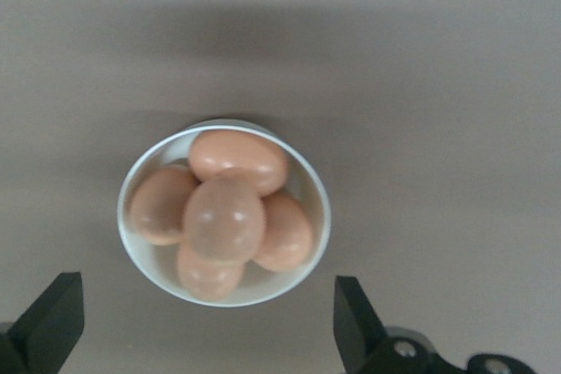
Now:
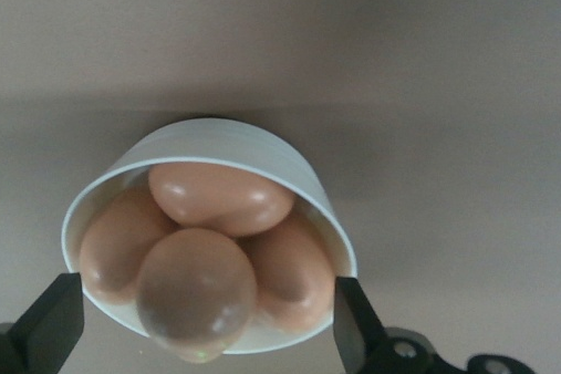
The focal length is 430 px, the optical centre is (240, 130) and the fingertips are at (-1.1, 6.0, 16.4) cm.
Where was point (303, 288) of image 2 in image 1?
[293, 236]
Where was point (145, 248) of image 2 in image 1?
[184, 196]
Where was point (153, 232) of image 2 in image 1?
[187, 188]
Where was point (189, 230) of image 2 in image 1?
[220, 179]
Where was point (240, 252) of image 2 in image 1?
[255, 197]
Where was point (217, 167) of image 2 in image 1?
[243, 134]
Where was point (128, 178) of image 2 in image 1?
[166, 160]
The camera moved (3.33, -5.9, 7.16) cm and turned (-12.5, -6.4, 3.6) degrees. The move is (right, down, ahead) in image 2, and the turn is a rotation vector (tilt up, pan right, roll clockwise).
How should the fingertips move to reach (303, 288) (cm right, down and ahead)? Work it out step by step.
In image 1: (293, 236)
Lens distortion: small
Corrected for the turn = (293, 236) rotated by (12.5, 6.4, -3.6) degrees = (344, 136)
Disparity in y = 136 - 288 = -152 px
Pixels from centre = 136 - 130 = 6 px
Depth = (focal length * move down - pixels from centre * move ahead) / disparity = (430 * (-5.9) - 6 * 7.16) / (-152) = (-2537 - 42.96) / (-152) = -2579.96 / (-152) = 17.0 cm
Right of the camera = (x - centre x) * depth / focal length = (303 - 240) * 17.0 / 430 = 2.5 cm
Down from the camera = (y - centre y) * depth / focal length = (288 - 130) * 17.0 / 430 = 6.2 cm
From the fingertips = (right, down, depth) - fingertips = (2.5, 6.2, 17.0) - (-1.1, 6.0, 16.4) = (3.6, 0.2, 0.6) cm
Between the fingers? maybe
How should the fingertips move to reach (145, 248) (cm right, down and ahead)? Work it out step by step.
In image 1: (184, 196)
Lens distortion: small
Corrected for the turn = (184, 196) rotated by (12.5, 6.4, -3.6) degrees = (234, 103)
Disparity in y = 103 - 248 = -145 px
Pixels from centre = 103 - 130 = -27 px
Depth = (focal length * move down - pixels from centre * move ahead) / disparity = (430 * (-5.9) - (-27) * 7.16) / (-145) = (-2537 - (-193.32)) / (-145) = -2343.68 / (-145) = 16.2 cm
Right of the camera = (x - centre x) * depth / focal length = (145 - 240) * 16.2 / 430 = -3.6 cm
Down from the camera = (y - centre y) * depth / focal length = (248 - 130) * 16.2 / 430 = 4.4 cm
From the fingertips = (right, down, depth) - fingertips = (-3.6, 4.4, 16.2) - (-1.1, 6.0, 16.4) = (-2.5, -1.6, -0.2) cm
Between the fingers? maybe
